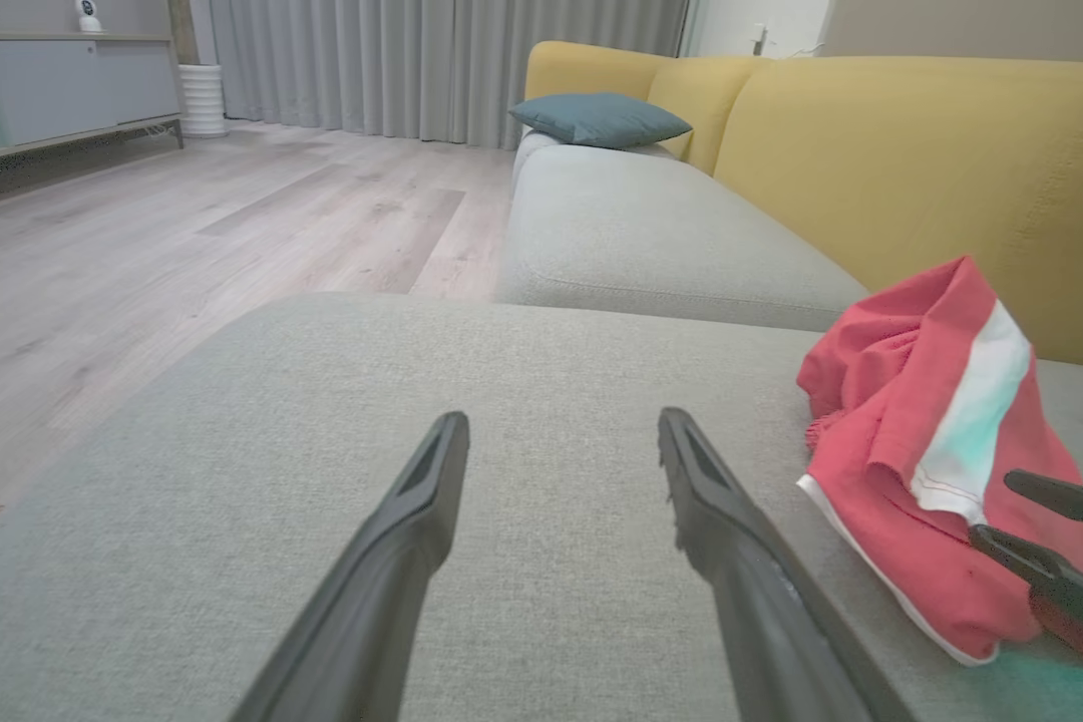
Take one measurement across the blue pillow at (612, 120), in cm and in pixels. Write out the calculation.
True span: about 57.0 cm
Endpoints: (519, 120), (683, 120)
Span in pixels = 683 - 519 = 164 px
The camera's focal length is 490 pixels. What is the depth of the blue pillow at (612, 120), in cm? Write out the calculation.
Distance = focal length * true span / span in pixels = 490 * 57.0 / 164 = 170.3 cm
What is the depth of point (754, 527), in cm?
7.3
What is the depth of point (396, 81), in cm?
322.8
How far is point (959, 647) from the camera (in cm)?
19.0
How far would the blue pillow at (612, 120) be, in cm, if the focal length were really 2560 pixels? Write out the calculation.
Distance = focal length * true span / span in pixels = 2560 * 57.0 / 164 = 889.8 cm
